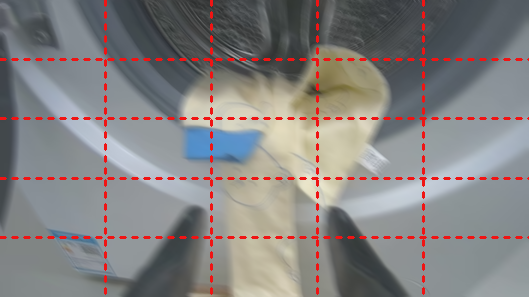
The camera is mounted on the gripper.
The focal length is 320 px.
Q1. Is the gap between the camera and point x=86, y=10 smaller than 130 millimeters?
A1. No

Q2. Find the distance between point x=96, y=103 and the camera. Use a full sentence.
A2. The z-distance from the camera to point x=96, y=103 is 297 millimeters.

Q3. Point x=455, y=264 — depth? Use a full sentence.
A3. From the viewpoint of this photo, point x=455, y=264 is 367 millimeters away.

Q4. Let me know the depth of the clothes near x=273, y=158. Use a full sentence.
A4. From where the picture was taken, the clothes near x=273, y=158 are about 282 millimeters away.

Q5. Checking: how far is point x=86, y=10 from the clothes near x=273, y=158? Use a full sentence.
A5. The vector from point x=86, y=10 to the clothes near x=273, y=158 has a length of 186 millimeters.

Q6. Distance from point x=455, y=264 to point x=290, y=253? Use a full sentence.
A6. From point x=290, y=253 to point x=455, y=264 it is 211 millimeters.

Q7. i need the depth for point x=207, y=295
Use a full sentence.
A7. Point x=207, y=295 lies at roughly 367 millimeters from the camera.

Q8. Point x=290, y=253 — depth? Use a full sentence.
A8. The camera sees point x=290, y=253 at a depth of 319 millimeters.

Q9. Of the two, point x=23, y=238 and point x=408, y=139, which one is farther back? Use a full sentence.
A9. Of point x=23, y=238 and point x=408, y=139, the more remote from the camera is point x=23, y=238.

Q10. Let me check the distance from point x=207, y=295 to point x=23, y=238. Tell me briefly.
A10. Straight-line distance, point x=207, y=295 to point x=23, y=238: 415 millimeters.

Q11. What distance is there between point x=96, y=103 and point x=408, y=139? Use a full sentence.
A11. A straight line from point x=96, y=103 to point x=408, y=139 would be 290 millimeters long.

